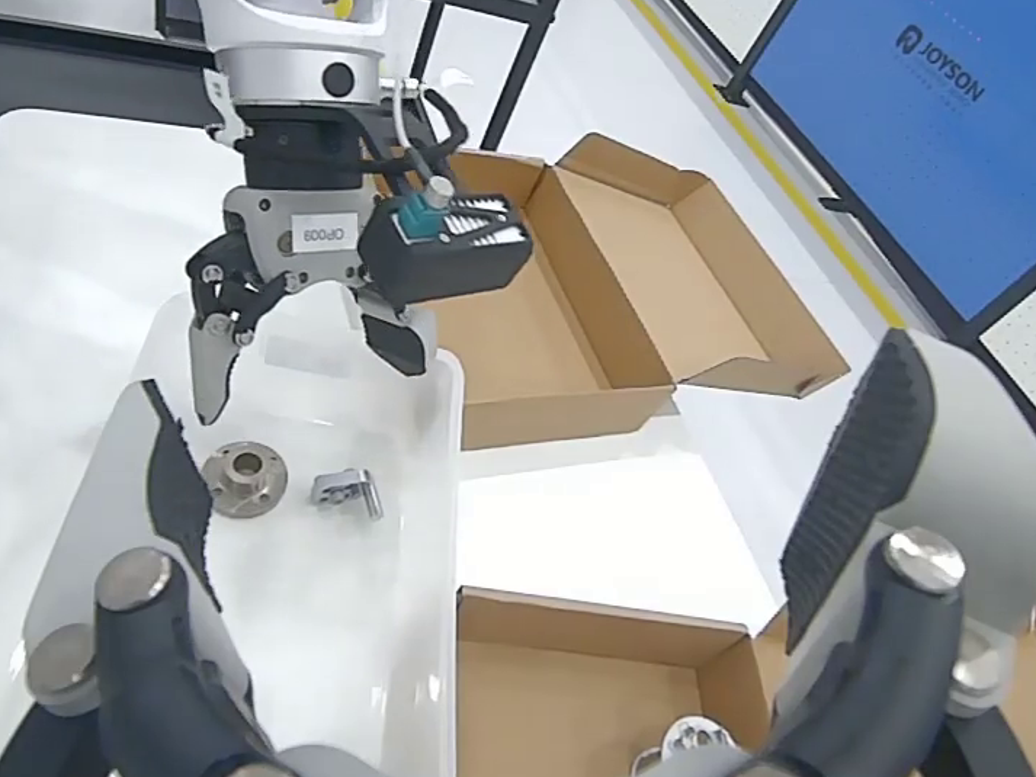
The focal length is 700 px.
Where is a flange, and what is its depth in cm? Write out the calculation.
Pixel: (240, 472)
Endpoints: (233, 443), (262, 515)
Span in the image = sqrt((262 - 233)**2 + (515 - 443)**2) = 78 px
Real span ~ 5.0 cm
Depth = focal length * real span / span in the image = 700 * 5.0 / 78 = 44.9 cm
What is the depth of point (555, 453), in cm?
55.8
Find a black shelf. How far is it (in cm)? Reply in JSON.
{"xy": [2, 80], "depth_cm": 82.5}
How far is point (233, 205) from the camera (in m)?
0.32
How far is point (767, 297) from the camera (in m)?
0.75
